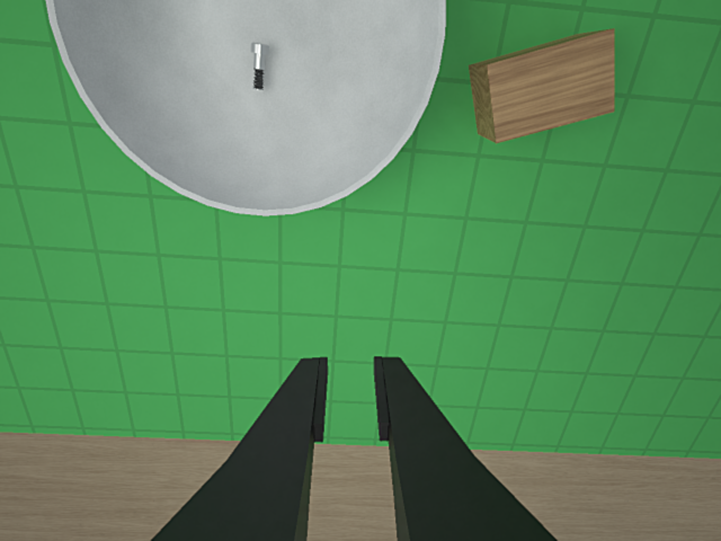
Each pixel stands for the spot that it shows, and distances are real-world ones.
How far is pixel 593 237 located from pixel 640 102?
83 mm

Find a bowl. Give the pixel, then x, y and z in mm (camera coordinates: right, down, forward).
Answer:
(236, 131), at (-69, -77, 233)

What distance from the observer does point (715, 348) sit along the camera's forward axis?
31.9 centimetres

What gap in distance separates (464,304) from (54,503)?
219.8cm

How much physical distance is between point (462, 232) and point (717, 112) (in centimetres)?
15.9

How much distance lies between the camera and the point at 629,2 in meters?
0.219

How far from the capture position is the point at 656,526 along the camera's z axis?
192.6 centimetres

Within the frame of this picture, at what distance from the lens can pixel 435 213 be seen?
26.7 centimetres

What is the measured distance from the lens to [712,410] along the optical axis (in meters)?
0.347

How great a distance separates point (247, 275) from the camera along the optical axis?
0.925 feet

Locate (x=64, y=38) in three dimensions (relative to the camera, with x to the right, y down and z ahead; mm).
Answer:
(-126, -99, 179)

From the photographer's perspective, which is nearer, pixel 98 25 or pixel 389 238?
pixel 98 25

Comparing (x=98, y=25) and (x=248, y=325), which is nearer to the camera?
(x=98, y=25)

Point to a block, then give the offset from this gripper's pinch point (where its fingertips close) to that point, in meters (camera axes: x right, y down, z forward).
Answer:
[544,86], offset (0.092, -0.116, 0.080)

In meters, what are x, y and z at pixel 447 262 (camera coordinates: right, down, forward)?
(0.059, -0.006, 0.282)

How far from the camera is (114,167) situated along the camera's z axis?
0.249m

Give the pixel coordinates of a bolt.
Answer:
[259, 63]

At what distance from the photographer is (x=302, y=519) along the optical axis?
0.076 meters

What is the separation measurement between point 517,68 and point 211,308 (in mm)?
236
